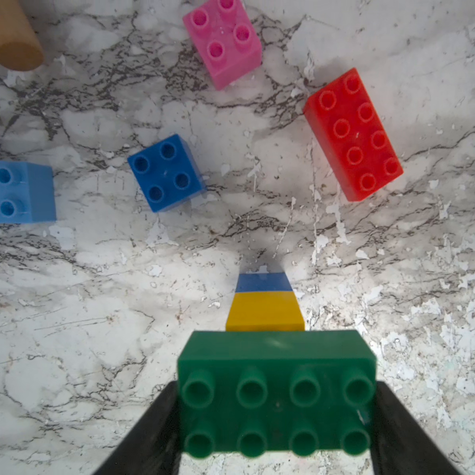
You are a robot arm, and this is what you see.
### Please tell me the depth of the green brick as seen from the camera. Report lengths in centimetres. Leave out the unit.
7.9

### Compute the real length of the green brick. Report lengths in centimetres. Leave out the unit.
5.6

